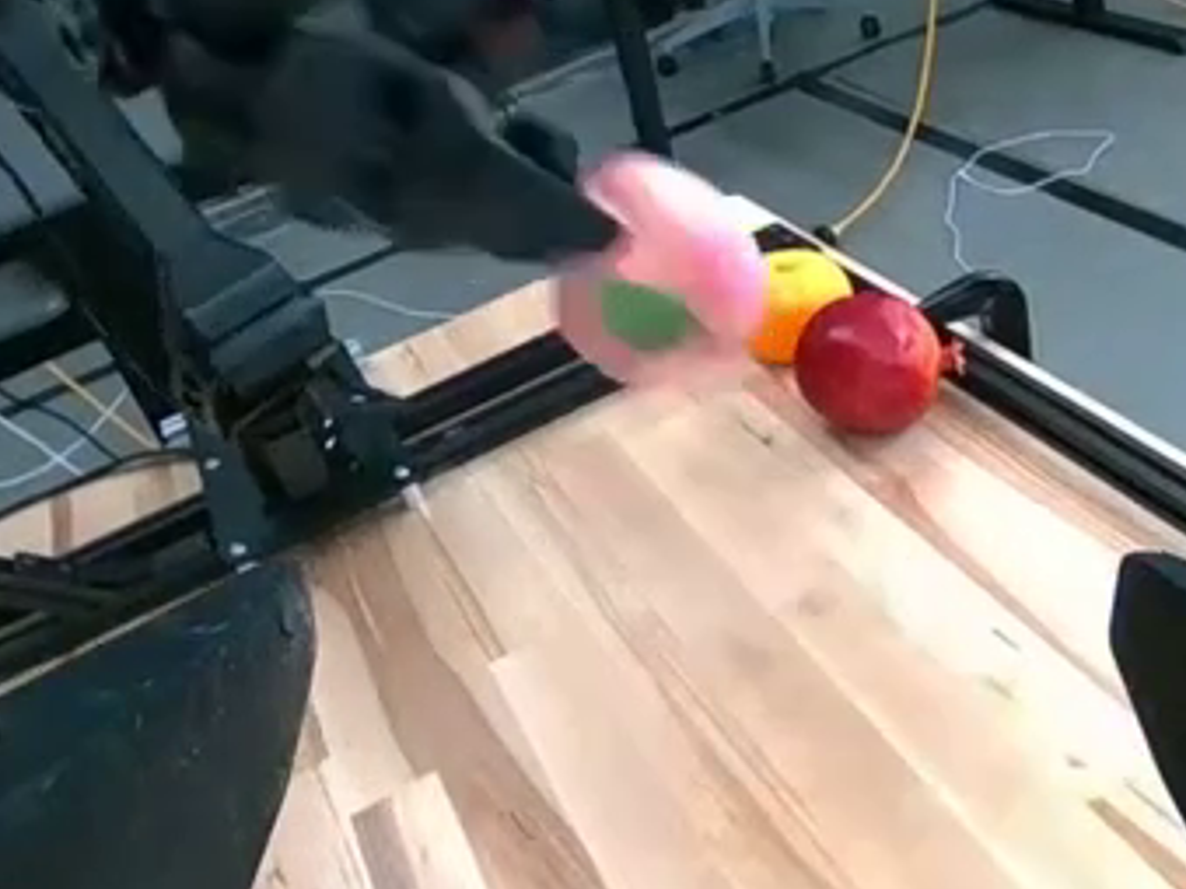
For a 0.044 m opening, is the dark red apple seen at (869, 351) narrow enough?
no
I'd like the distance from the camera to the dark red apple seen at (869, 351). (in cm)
62.5
